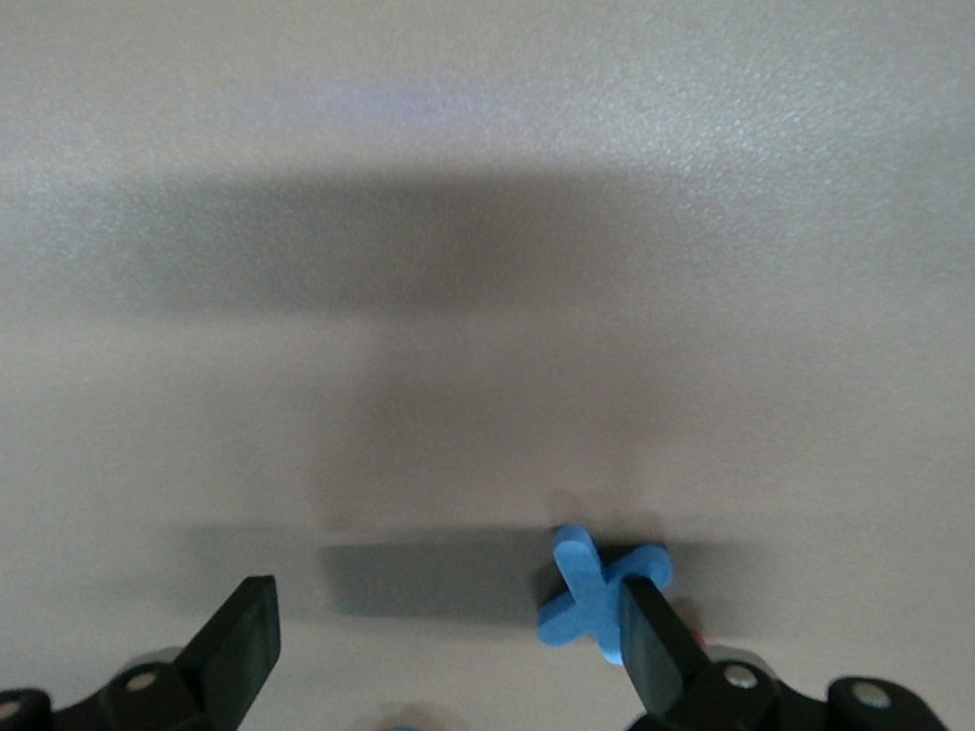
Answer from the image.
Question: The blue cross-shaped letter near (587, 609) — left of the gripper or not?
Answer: No.

